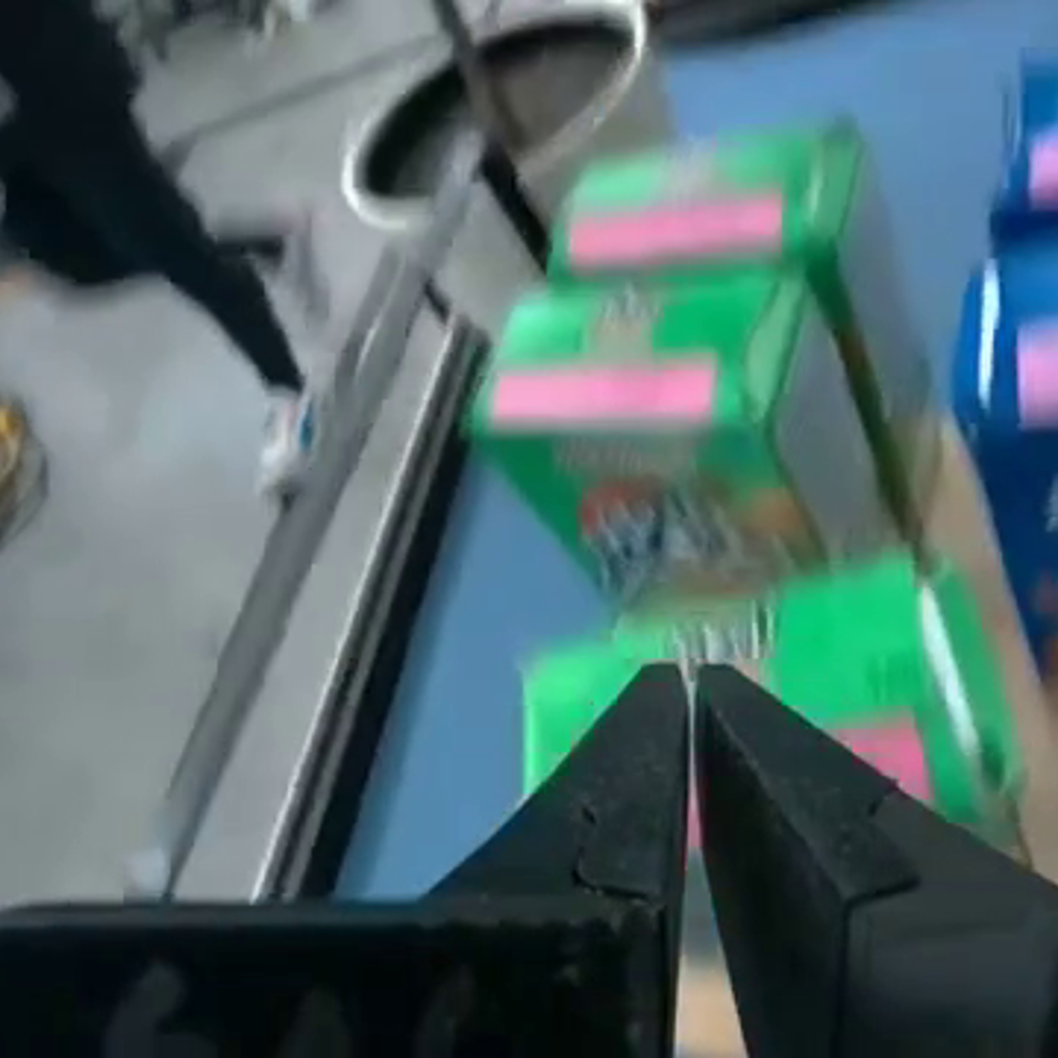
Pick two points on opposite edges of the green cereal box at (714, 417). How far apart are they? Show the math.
Real span: about 7.7 cm
Edge pixels: (513, 481), (841, 378)
Span in the image = sqrt((841 - 513)^2 + (481 - 378)^2) = 344 px
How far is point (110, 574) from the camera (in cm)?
211.7
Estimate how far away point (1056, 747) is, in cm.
23.7
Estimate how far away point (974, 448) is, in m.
0.16
